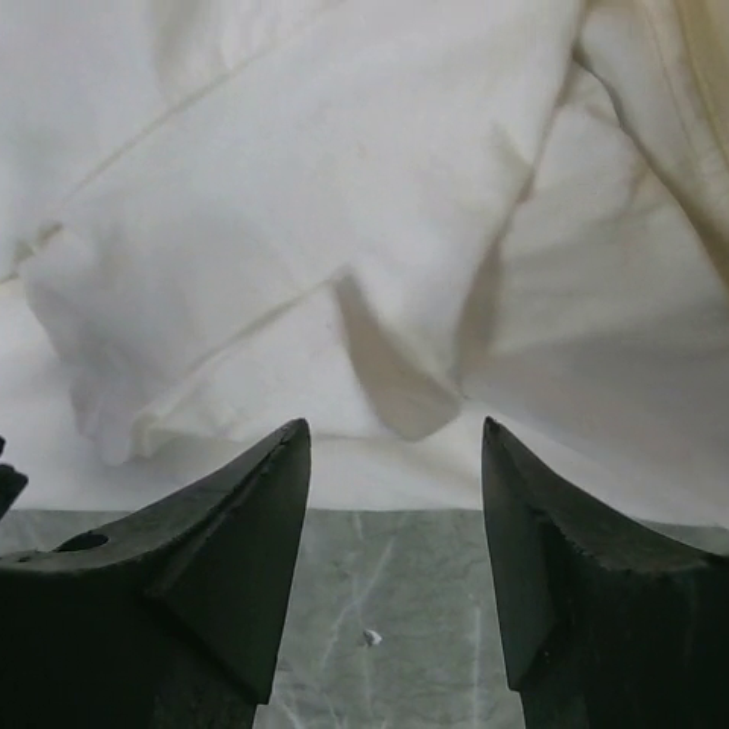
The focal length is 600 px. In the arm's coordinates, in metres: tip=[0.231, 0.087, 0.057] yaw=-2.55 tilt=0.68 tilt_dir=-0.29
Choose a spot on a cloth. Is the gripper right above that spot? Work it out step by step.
Cloth: pixel (391, 224)
Where the gripper would land: (468, 371)
Error right in the picture ≈ -0.027 m
Error up in the picture ≈ 0.044 m
Picture right, in the arm's axes = (cos(yaw), sin(yaw)) = (cos(-2.55), sin(-2.55)) = (-0.830, -0.558)
Picture up, in the arm's axes = (-sin(yaw), cos(yaw)) = (0.558, -0.830)
Move = error right × picture right + error up × picture up = -0.027 × (-0.830, -0.558) + 0.044 × (0.558, -0.830) = (0.047, -0.021) m
New position = tip + move = (0.231, 0.087) + (0.047, -0.021) = (0.278, 0.066) m
Distance to move = √(0.047² + (-0.021)²) = 0.051 m
Lined up (within 0.02 m)? 0.051 ≥ 0.02, so no
